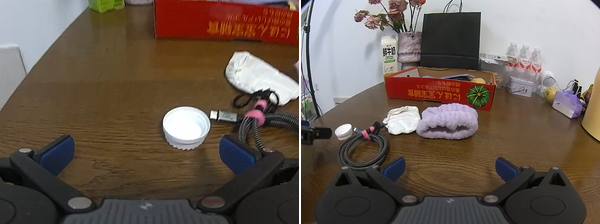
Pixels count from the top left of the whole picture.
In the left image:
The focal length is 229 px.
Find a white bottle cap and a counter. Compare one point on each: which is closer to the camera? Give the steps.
White bottle cap: pixel (186, 128), depth ≈ 18.6 cm
Counter: pixel (102, 85), depth ≈ 27.4 cm
Compare the depths: 18.6 < 27.4
Answer: white bottle cap
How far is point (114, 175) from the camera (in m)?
0.168
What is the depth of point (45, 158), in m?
0.100
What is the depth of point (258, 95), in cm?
20.5
